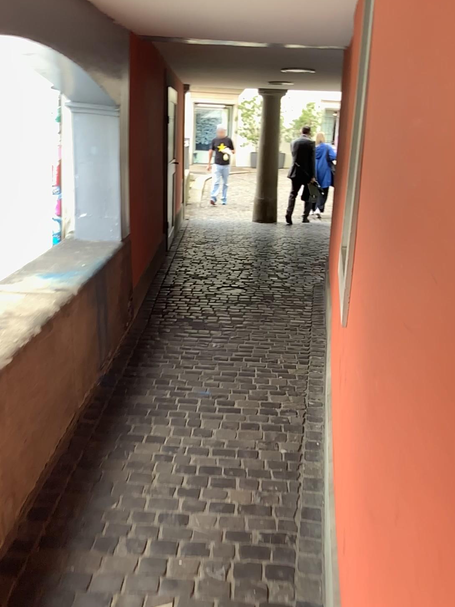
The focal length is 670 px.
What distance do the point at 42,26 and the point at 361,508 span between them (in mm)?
2191

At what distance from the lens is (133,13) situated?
139 inches

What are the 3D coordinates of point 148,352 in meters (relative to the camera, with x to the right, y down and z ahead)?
(-0.50, 0.31, 4.28)

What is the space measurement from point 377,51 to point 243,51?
375 cm

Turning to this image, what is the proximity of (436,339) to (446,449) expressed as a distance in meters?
0.15

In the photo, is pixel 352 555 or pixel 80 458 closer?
pixel 352 555

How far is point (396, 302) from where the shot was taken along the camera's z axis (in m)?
1.13

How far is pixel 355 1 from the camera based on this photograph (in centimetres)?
320

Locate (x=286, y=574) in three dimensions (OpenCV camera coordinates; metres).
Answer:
(0.19, 0.86, 2.09)

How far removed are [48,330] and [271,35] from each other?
8.82ft

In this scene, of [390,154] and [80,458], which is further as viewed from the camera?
[80,458]

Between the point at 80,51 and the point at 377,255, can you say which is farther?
the point at 80,51

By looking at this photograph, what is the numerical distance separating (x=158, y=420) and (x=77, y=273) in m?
0.88

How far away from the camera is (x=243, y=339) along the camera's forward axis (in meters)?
4.53

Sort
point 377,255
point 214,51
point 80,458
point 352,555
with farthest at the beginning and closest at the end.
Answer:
point 214,51 → point 80,458 → point 352,555 → point 377,255

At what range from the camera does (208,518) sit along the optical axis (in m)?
2.39

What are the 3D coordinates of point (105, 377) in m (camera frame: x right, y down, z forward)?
(-0.70, 0.42, 3.78)

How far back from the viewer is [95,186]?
438 centimetres

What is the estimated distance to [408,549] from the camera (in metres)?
1.01

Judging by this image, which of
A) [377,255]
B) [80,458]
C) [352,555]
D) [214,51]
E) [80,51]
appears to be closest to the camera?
[377,255]

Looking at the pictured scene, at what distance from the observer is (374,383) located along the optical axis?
1.28 m

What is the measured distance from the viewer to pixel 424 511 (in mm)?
935

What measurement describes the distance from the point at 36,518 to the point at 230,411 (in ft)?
4.15
